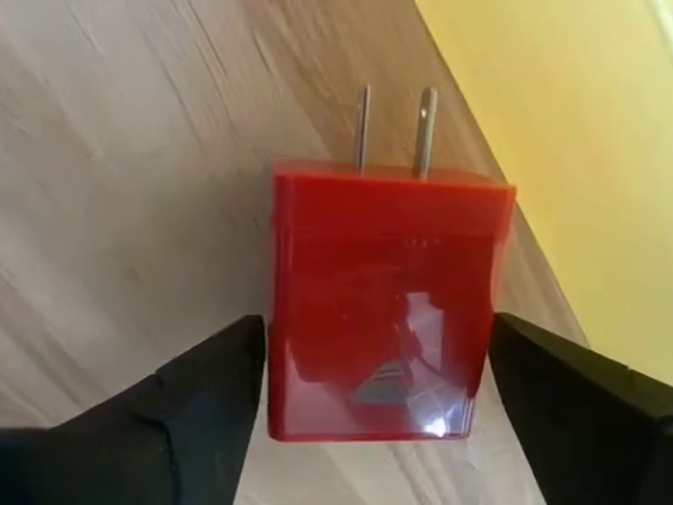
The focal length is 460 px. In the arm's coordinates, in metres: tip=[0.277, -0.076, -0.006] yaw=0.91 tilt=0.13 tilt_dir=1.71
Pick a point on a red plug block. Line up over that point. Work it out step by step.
Red plug block: at (386, 303)
Where the gripper would land: (385, 329)
Gap right in the picture ≈ -0.004 m
Gap up in the picture ≈ 0.016 m
Picture right, in the arm's axes = (cos(yaw), sin(yaw)) = (cos(0.91), sin(0.91)) = (0.614, 0.790)
Picture up, in the arm's axes = (-sin(yaw), cos(yaw)) = (-0.790, 0.614)
Move = gap right × picture right + gap up × picture up = -0.004 × (0.614, 0.790) + 0.016 × (-0.790, 0.614) = (-0.015, 0.007) m
Goal = tip + move = (0.277, -0.076) + (-0.015, 0.007) = (0.262, -0.069) m
Distance to move = √((-0.015)² + 0.007²) = 0.017 m
Lined up already (within 0.02 m)? 0.017 < 0.02, so yes
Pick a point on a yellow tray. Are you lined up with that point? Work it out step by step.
Yellow tray: at (644, 167)
Where the gripper would land: (385, 329)
Gap right in the picture ≈ 0.067 m
Gap up in the picture ≈ 0.037 m
Picture right, in the arm's axes = (cos(yaw), sin(yaw)) = (cos(0.91), sin(0.91)) = (0.614, 0.790)
Picture up, in the arm's axes = (-sin(yaw), cos(yaw)) = (-0.790, 0.614)
Move = gap right × picture right + gap up × picture up = 0.067 × (0.614, 0.790) + 0.037 × (-0.790, 0.614) = (0.012, 0.076) m
Goal = tip + move = (0.277, -0.076) + (0.012, 0.076) = (0.289, 0.000) m
Distance to move = √(0.012² + 0.076²) = 0.077 m
Lined up (within 0.02 m)? 0.077 ≥ 0.02, so no
